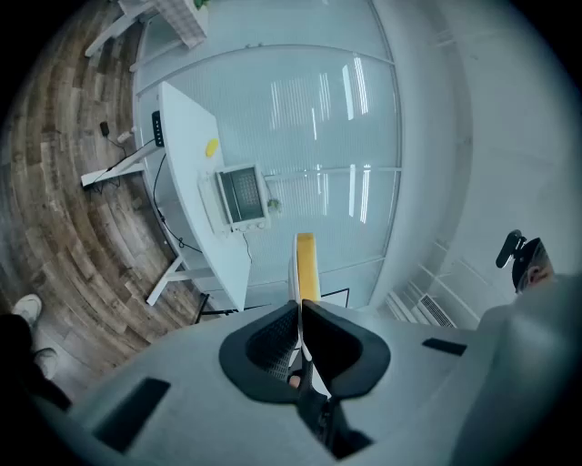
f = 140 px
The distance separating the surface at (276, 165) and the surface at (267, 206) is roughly 0.356m.
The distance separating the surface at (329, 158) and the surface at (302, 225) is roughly 0.632m.
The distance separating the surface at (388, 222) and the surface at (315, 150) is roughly 1.160m.
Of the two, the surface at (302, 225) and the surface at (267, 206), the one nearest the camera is the surface at (267, 206).
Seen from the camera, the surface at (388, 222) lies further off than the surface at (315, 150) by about 0.430m.
